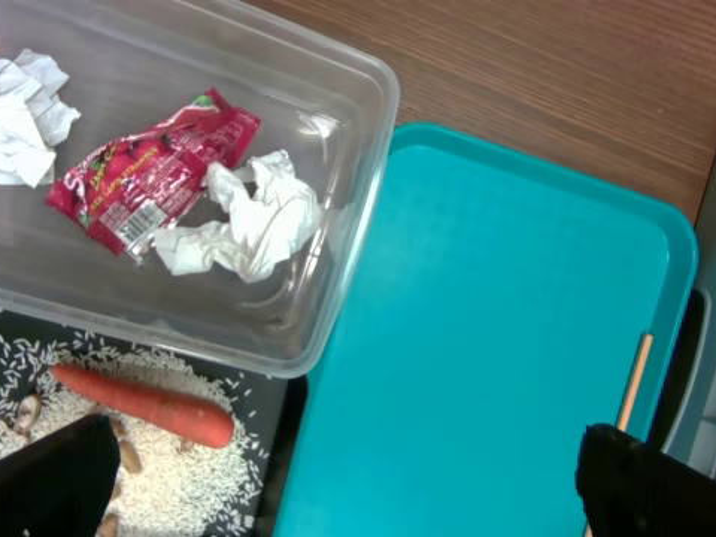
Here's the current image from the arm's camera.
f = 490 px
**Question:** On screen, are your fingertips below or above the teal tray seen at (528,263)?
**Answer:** below

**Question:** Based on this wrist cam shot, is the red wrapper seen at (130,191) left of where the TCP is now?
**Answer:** yes

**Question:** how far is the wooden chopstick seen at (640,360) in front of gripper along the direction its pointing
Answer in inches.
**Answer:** roughly 10.7 in

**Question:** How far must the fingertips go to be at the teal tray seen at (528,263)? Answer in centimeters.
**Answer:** roughly 34.3 cm

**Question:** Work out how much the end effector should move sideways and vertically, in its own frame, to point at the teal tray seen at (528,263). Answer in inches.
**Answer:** right: 5.9 in, down: 3.9 in

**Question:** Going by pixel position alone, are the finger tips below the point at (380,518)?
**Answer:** no

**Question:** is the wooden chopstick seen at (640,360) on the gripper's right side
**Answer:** yes

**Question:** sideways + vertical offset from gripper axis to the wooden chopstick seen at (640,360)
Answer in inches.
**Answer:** right: 10.0 in, down: 7.2 in

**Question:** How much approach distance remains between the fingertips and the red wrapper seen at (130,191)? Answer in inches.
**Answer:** roughly 9.5 in

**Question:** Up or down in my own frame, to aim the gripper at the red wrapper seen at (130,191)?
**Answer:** down

